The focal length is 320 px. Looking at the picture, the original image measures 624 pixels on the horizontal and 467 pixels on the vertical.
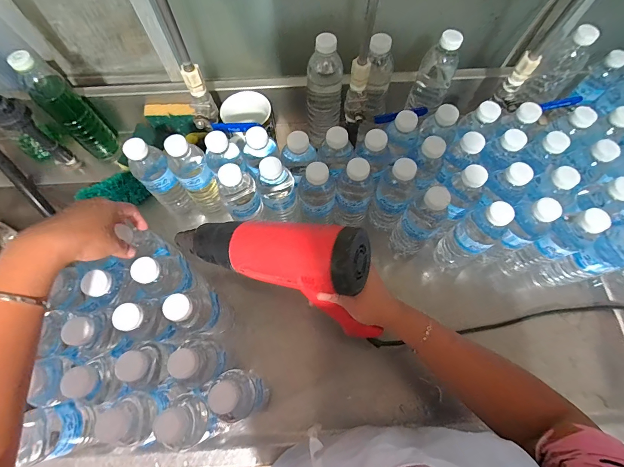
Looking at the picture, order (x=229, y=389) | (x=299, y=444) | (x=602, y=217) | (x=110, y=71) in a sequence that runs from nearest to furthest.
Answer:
(x=229, y=389)
(x=602, y=217)
(x=299, y=444)
(x=110, y=71)

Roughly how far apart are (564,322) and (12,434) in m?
0.69

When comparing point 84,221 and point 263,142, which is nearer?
point 84,221

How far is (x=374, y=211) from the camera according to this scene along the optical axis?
55.6cm

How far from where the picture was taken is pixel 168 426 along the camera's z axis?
0.33 m

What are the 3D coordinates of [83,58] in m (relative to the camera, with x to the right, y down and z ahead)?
(-0.470, -0.361, 0.657)

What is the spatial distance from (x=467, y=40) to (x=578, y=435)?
28.28 inches

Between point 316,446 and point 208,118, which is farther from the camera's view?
point 208,118

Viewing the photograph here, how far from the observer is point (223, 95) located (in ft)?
1.94

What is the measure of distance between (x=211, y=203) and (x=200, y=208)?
0.02 metres

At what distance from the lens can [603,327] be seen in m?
0.51

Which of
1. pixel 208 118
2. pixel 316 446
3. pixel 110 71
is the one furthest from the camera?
pixel 110 71

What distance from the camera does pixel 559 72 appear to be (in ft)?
1.68

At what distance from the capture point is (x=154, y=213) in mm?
596

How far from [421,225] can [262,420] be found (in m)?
0.38

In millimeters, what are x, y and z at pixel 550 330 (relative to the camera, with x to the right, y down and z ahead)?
(383, 156, 513)

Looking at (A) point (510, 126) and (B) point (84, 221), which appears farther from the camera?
(A) point (510, 126)

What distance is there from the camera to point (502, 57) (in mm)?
613

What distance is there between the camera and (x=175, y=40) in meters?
0.41

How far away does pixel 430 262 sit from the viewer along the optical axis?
56.7 cm

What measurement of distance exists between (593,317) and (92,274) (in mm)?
734

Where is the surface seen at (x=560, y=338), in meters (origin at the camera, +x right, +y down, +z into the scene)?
(0.397, 0.167, 0.511)

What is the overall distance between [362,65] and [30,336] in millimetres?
489
